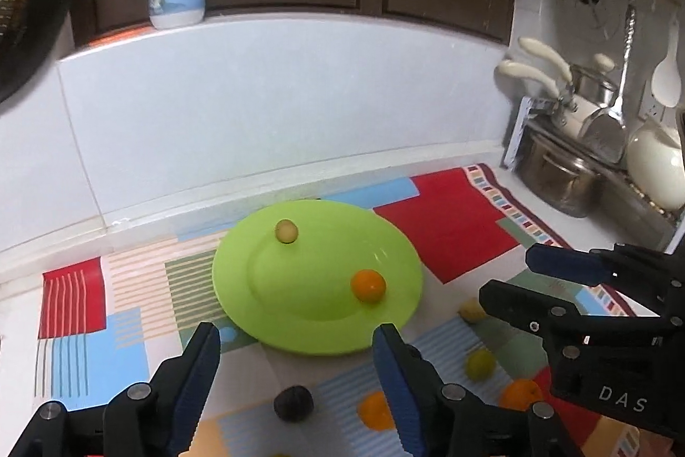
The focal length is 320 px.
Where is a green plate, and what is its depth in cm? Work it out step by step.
Location: (278, 311)
Edges: (211, 277), (423, 277)
Size in the image = 423 - 211 = 212 px
True size ~ 21.4 cm
Distance from the camera = focal length * true size / size in the image = 320 * 21.4 / 212 = 32.3 cm
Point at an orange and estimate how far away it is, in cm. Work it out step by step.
Location: (368, 285)
Edges: (358, 271), (379, 303)
Size in the image = sqrt((379 - 358)**2 + (303 - 271)**2) = 38 px
True size ~ 3.6 cm
Distance from the camera = focal length * true size / size in the image = 320 * 3.6 / 38 = 30.3 cm
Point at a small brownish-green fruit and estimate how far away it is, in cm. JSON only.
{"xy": [286, 231], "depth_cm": 36.1}
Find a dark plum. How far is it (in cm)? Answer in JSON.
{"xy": [294, 402], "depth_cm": 21.4}
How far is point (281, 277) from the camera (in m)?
0.33
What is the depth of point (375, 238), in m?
0.37
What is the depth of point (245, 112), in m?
0.33
